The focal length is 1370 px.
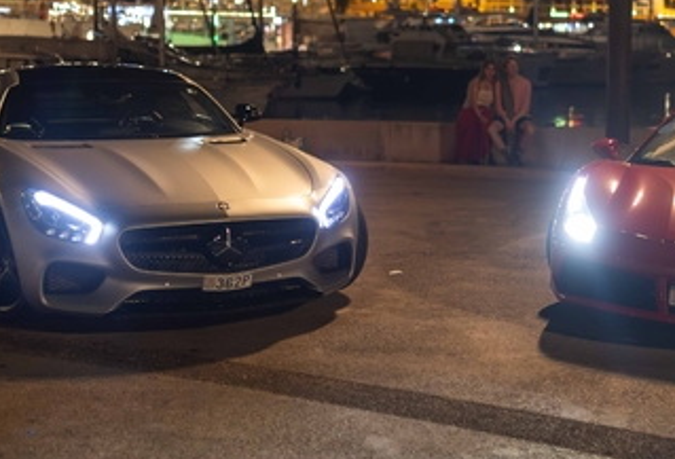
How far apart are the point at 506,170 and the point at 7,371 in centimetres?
961

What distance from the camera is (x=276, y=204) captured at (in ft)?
25.7

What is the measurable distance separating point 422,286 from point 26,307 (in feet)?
8.69

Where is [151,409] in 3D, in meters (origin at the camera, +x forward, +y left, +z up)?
(6.24, 0.82, -0.80)

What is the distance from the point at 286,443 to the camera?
18.6ft

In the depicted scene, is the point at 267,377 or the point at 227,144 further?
the point at 227,144

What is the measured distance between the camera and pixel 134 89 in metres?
9.53

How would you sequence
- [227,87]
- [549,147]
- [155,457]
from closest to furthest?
[155,457], [549,147], [227,87]

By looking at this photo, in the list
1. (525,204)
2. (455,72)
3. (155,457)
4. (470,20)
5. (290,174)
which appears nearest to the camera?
(155,457)

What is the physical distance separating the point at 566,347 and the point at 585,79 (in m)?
48.2

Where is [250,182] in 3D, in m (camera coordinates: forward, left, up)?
(7.97, 0.50, 0.27)

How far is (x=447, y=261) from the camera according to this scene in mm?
10042

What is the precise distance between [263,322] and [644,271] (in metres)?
2.25

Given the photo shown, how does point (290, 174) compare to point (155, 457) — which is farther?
point (290, 174)

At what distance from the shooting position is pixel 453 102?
56.7m

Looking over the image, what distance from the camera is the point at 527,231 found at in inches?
448

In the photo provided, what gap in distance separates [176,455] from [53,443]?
558 mm

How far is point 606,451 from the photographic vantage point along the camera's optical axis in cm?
549

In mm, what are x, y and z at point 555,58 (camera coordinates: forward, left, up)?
(54246, -8737, 6882)

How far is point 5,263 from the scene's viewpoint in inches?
313

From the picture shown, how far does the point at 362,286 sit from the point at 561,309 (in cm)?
143

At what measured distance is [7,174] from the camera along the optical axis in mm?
8161

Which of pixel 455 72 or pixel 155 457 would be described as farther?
pixel 455 72
